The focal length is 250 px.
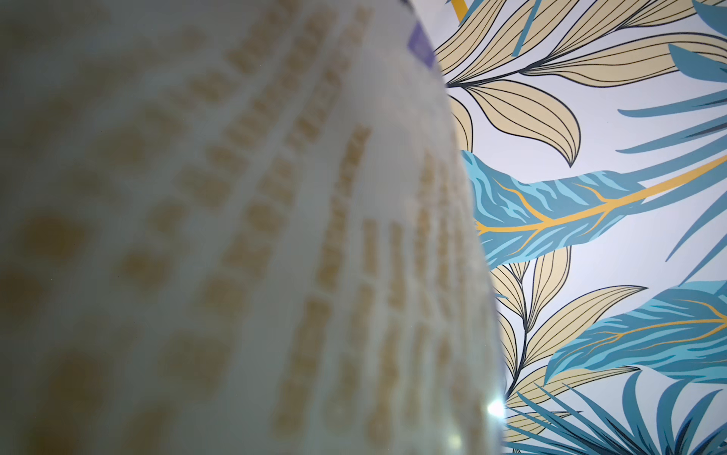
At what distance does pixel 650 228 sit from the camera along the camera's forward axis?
1.405 feet

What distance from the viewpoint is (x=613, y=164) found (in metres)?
0.42

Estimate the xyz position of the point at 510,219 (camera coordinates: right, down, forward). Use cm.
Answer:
(31.2, -0.8, 51.8)

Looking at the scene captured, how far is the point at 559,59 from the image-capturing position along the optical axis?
0.42m

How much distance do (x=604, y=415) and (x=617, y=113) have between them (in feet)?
1.90

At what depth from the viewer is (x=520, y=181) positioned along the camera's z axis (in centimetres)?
49.1

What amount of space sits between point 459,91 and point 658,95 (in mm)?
283

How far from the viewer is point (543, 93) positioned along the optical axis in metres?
0.44

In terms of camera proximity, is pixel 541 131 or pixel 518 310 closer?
pixel 541 131

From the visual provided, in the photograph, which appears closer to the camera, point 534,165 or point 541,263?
point 534,165

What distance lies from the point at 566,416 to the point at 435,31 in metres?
0.82

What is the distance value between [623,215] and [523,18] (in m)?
0.35

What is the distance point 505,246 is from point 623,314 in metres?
0.23

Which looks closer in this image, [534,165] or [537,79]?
[537,79]

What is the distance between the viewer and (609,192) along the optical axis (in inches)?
17.22

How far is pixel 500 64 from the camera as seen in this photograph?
45.2 centimetres

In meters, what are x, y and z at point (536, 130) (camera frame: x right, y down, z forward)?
(0.321, -0.156, 0.456)

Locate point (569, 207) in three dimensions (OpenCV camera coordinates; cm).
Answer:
(39.1, -2.7, 46.9)

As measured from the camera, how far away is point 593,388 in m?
0.54

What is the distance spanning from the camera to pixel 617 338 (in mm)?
497

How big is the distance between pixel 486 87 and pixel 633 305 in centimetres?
46.2
